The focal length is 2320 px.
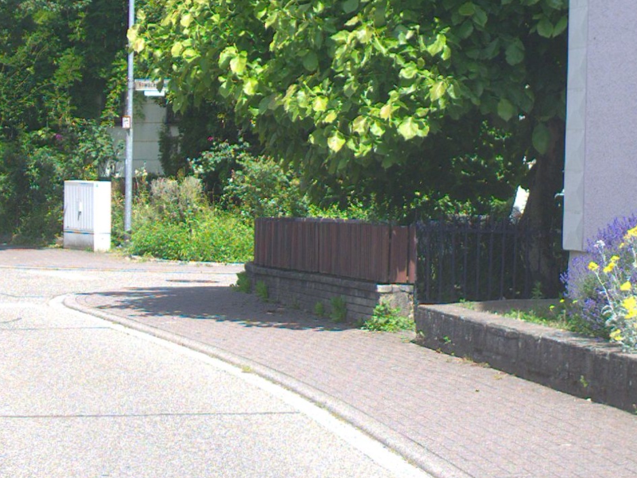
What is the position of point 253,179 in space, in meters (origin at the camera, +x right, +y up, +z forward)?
(-1.10, 1.00, 38.92)

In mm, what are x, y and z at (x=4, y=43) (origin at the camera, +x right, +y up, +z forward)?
(-5132, 3186, 37774)

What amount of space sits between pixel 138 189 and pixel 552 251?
17.4m

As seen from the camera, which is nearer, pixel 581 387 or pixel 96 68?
pixel 581 387

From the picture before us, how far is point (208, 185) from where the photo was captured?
3747 cm

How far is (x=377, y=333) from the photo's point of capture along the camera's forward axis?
815 inches

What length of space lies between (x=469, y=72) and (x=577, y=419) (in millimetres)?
6549

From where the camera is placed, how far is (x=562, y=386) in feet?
50.9

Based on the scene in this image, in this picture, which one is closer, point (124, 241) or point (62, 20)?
point (124, 241)

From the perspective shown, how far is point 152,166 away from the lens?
38.3 meters

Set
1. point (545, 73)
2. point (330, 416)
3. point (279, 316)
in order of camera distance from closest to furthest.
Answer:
point (330, 416) < point (545, 73) < point (279, 316)

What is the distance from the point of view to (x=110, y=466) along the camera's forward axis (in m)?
12.2

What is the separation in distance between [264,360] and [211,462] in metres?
5.96

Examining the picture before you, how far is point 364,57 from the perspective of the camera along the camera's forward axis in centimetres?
1974

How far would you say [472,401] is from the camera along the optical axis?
15.1 metres

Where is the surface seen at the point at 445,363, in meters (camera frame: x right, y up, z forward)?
(0.96, -0.93, 17.68)

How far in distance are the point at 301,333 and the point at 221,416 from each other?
6425mm

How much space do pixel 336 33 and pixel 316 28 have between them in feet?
0.93

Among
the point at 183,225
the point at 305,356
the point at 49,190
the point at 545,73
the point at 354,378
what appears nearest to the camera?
the point at 354,378

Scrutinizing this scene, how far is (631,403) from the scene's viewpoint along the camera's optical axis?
14.1 metres

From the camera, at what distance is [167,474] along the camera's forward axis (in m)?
11.9

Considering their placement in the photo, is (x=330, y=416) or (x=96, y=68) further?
(x=96, y=68)

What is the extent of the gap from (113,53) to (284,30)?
73.4 feet
